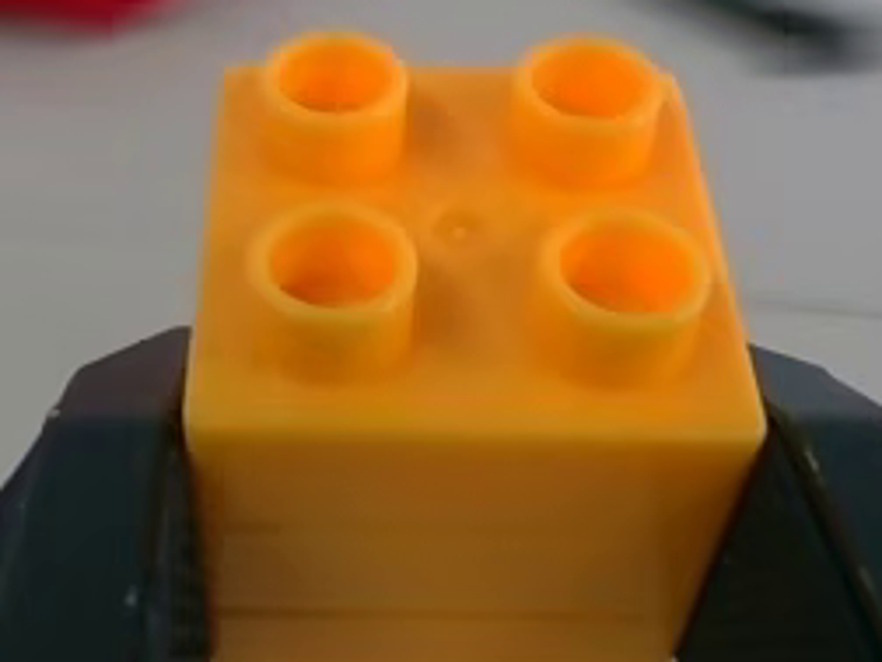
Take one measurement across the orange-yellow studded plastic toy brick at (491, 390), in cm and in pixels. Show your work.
Actual span ≈ 3.1 cm
Edges: (187, 390), (757, 390)
Span in the image = 757 - 187 = 570 px
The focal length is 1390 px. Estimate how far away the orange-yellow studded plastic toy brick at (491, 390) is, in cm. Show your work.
Depth = focal length · actual span / span in the image = 1390 · 3.1 / 570 = 7.6 cm
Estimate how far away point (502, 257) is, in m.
0.08
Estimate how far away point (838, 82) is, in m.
0.42
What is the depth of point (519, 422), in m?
0.07
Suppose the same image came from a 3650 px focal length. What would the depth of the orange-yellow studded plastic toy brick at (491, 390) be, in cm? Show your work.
Depth = focal length · actual span / span in the image = 3650 · 3.1 / 570 = 19.9 cm
